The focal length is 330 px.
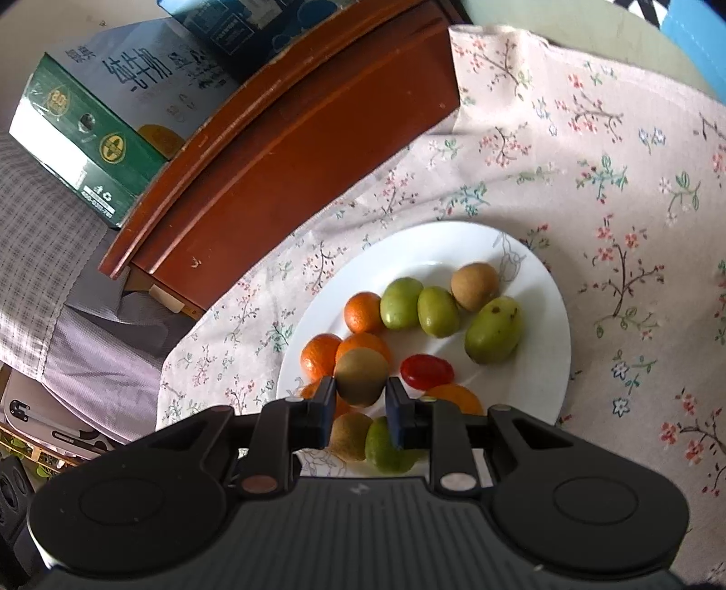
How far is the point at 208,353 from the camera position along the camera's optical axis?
393 millimetres

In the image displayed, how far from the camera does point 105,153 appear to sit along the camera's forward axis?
0.237 metres

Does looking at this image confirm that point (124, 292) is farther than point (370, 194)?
Yes

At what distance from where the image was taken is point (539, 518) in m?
0.043

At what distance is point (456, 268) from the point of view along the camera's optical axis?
0.220 meters

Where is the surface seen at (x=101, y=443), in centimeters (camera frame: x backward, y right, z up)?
(-64.5, -67.4, -36.5)

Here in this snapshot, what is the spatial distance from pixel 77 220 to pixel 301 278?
22.13 inches

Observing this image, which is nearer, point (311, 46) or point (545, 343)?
point (545, 343)

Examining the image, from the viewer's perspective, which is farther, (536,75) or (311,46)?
(311,46)

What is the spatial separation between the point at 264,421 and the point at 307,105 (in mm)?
282

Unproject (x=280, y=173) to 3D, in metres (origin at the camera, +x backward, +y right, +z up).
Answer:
(-0.314, -0.077, 0.132)

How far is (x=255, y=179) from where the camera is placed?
0.312 metres

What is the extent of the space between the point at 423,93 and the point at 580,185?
17.6 cm

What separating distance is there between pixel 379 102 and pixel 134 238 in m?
0.290

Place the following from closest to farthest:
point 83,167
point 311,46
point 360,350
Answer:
point 360,350, point 311,46, point 83,167

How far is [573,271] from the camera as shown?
17.3 centimetres

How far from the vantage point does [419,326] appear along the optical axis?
0.218 meters

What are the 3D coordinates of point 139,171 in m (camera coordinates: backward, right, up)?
(-0.262, -0.213, 0.130)

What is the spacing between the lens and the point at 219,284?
39.8 centimetres

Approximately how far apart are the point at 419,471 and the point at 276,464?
0.125 meters

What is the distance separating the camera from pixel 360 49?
236 millimetres

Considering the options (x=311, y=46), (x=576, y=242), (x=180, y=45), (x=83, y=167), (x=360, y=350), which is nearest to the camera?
(x=360, y=350)

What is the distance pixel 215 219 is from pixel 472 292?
278 mm
